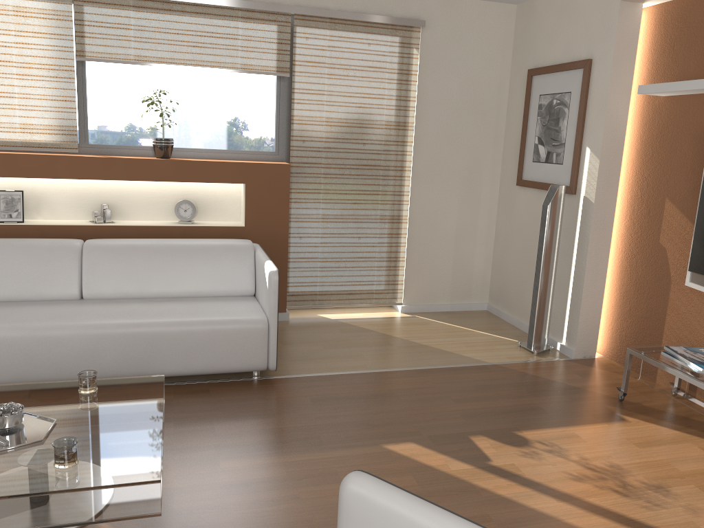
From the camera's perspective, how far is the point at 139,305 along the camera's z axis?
361 cm

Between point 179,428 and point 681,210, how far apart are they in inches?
121

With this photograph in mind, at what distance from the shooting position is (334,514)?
2319mm

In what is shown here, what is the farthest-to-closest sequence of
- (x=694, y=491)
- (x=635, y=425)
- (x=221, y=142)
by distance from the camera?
(x=221, y=142)
(x=635, y=425)
(x=694, y=491)

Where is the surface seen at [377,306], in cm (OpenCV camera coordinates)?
(22, 37, 526)

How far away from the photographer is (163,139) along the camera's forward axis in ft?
14.1

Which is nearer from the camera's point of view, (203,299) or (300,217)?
(203,299)

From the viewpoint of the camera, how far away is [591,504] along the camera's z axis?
8.10 ft

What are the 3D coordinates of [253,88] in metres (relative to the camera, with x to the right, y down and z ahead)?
(-0.75, -1.34, 4.66)

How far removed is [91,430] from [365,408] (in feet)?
4.73

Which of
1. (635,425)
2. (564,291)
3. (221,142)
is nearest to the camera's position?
(635,425)

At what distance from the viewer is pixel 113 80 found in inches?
172

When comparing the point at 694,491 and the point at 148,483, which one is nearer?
the point at 148,483

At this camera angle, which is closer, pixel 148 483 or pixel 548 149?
pixel 148 483

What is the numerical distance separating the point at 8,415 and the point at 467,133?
3850mm

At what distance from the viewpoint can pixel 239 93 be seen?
4638 mm

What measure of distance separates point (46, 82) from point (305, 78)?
1.75m

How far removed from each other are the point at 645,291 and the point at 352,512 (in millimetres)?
3165

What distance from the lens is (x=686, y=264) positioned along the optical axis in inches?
141

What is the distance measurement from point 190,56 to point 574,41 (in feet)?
8.68

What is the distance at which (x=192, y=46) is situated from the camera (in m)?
4.23

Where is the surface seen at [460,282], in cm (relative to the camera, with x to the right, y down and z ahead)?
(93, 16, 521)

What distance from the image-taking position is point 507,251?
501 centimetres
